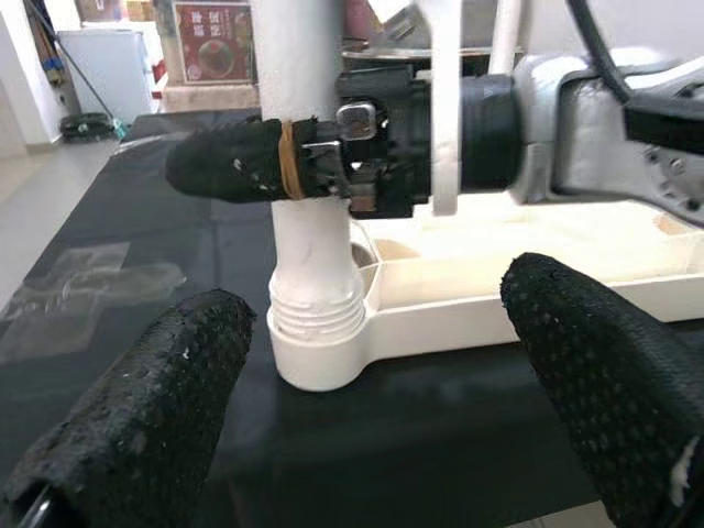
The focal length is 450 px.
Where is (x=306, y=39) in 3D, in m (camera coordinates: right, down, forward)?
(-0.018, -0.082, 0.163)

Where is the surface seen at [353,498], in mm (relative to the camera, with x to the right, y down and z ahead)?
(-1, 113, 213)

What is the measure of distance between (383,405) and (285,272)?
0.083 metres

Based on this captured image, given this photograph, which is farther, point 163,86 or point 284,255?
point 163,86

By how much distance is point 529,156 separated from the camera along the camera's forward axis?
0.521 ft

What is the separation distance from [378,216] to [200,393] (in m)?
0.112

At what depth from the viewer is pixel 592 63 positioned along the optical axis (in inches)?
5.64

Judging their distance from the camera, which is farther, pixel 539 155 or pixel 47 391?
pixel 47 391

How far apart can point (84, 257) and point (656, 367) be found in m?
0.394

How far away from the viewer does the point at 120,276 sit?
0.334 meters

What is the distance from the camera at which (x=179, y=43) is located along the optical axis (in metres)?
1.037

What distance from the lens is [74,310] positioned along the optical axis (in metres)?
0.296

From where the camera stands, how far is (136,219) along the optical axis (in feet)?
1.387

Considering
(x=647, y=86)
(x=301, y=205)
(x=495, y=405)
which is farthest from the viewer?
(x=495, y=405)

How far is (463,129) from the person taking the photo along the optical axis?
157 mm

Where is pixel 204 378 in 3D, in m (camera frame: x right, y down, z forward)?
(-0.025, 0.019, 0.075)

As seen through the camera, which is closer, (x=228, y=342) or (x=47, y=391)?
(x=228, y=342)

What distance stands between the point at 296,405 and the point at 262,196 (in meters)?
0.111

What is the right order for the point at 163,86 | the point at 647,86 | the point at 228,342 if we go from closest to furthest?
the point at 228,342
the point at 647,86
the point at 163,86

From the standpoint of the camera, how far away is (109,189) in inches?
19.29

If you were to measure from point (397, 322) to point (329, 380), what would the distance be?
0.154 ft

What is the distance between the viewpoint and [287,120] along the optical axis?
0.169 metres
